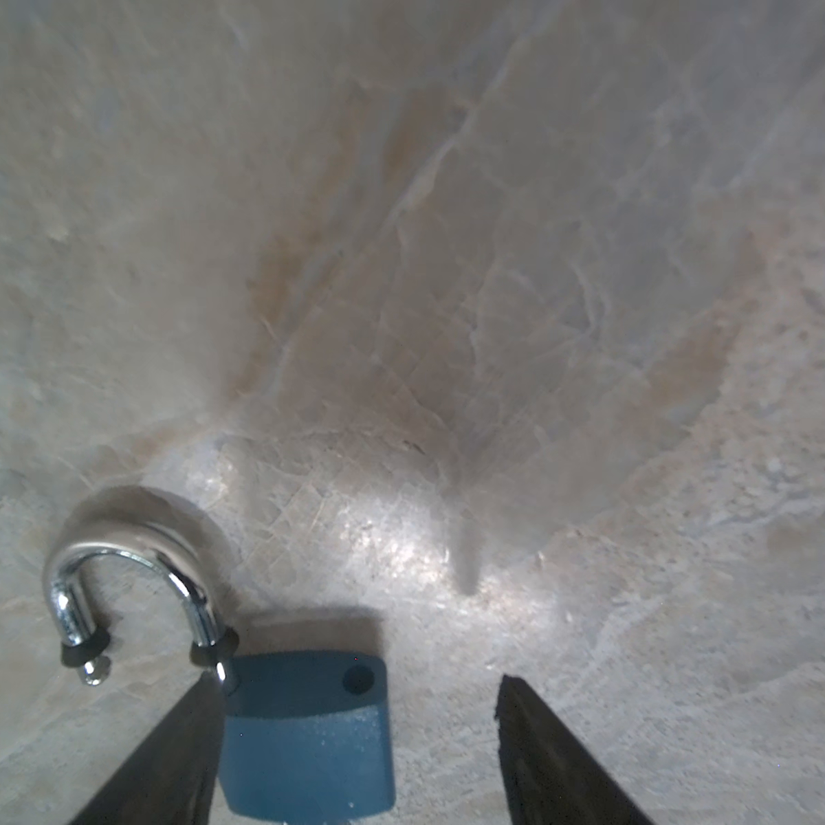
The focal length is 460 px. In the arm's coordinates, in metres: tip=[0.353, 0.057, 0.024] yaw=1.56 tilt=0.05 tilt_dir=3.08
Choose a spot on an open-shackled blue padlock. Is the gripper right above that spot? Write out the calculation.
Open-shackled blue padlock: pixel (307, 743)
Where the gripper would land: (354, 630)
Error right in the picture ~ -0.011 m
Error up in the picture ~ -0.015 m
Picture right, in the arm's axes = (cos(yaw), sin(yaw)) = (cos(1.56), sin(1.56)) = (0.011, 1.000)
Picture up, in the arm's axes = (-sin(yaw), cos(yaw)) = (-1.000, 0.011)
Move = error right * picture right + error up * picture up = -0.011 * (0.011, 1.000) + (-0.015) * (-1.000, 0.011) = (0.015, -0.011) m
Goal = tip + move = (0.353, 0.057) + (0.015, -0.011) = (0.368, 0.046) m
Length of the move = sqrt(0.015**2 + (-0.011)**2) = 0.019 m
Lined up (within 0.02 m)? 0.019 < 0.02, so yes
